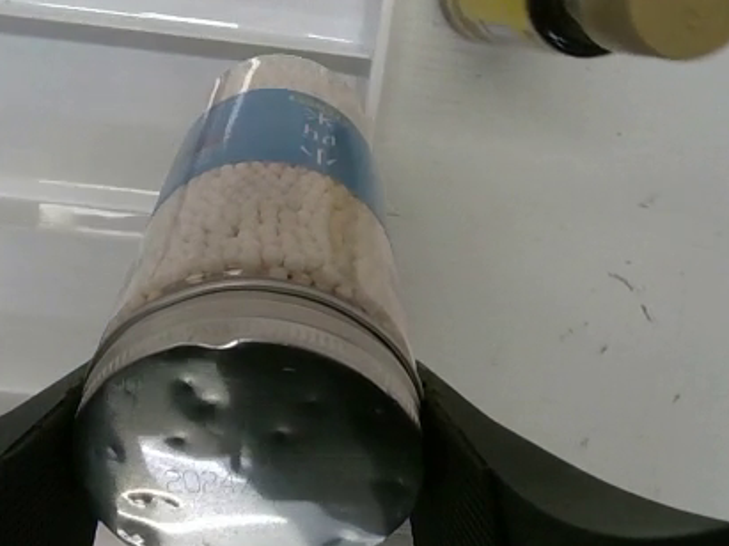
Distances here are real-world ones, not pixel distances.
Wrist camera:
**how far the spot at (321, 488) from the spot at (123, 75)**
0.220 m.

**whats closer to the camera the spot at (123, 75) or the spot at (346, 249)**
The spot at (346, 249).

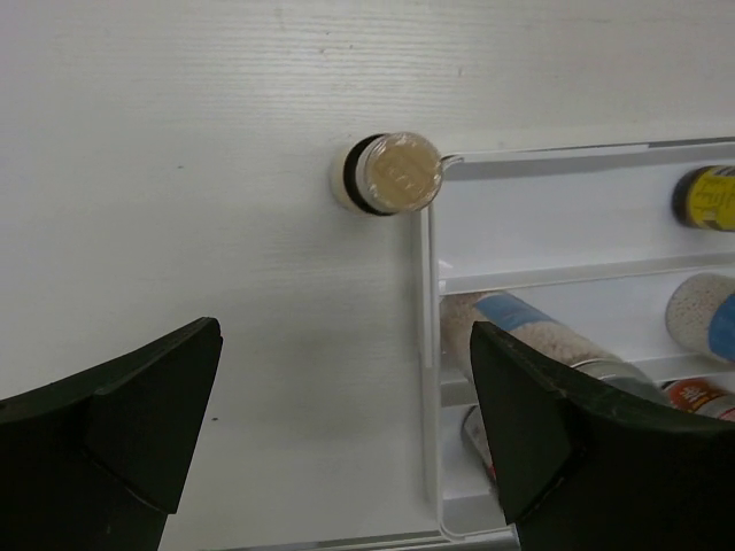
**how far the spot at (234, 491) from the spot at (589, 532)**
0.324 m.

